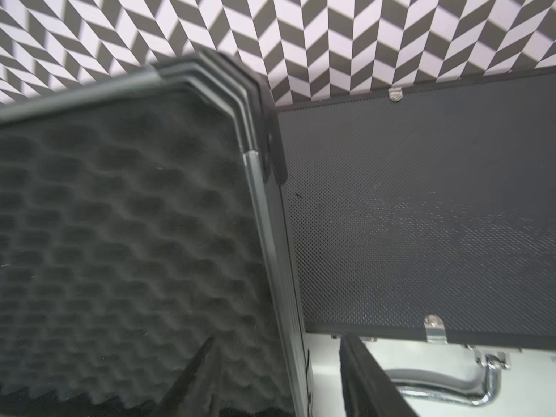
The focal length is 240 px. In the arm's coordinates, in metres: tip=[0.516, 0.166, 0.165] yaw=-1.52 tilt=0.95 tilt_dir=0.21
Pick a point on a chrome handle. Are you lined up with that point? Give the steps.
Chrome handle: pixel (417, 388)
Going straight down, the gripper lands at: (281, 340)
Error right in the image ≈ 0.102 m
Error up in the image ≈ -0.031 m
Image right, in the arm's axes = (cos(yaw), sin(yaw)) = (cos(-1.52), sin(-1.52)) = (0.051, -0.999)
Image up, in the arm's axes = (-sin(yaw), cos(yaw)) = (0.999, 0.051)
Move = error right * image right + error up * image up = 0.102 * (0.051, -0.999) + (-0.031) * (0.999, 0.051) = (-0.026, -0.103) m
Target = tip + move = (0.516, 0.166) + (-0.026, -0.103) = (0.490, 0.063) m
Distance to move = sqrt((-0.026)^2 + (-0.103)^2) = 0.106 m
Lined up (within 0.02 m)? 0.106 >= 0.02, so no
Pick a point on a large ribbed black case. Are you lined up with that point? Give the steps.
Large ribbed black case: pixel (96, 247)
Going straight down, the gripper lands at: (281, 340)
Error right in the image ≈ -0.070 m
Error up in the image ≈ 0.036 m
Image right, in the arm's axes = (cos(yaw), sin(yaw)) = (cos(-1.52), sin(-1.52)) = (0.051, -0.999)
Image up, in the arm's axes = (-sin(yaw), cos(yaw)) = (0.999, 0.051)
Move = error right * image right + error up * image up = -0.070 * (0.051, -0.999) + 0.036 * (0.999, 0.051) = (0.032, 0.072) m
Target = tip + move = (0.516, 0.166) + (0.032, 0.072) = (0.548, 0.238) m
Distance to move = sqrt(0.032^2 + 0.072^2) = 0.079 m
Lined up (within 0.02 m)? 0.079 >= 0.02, so no
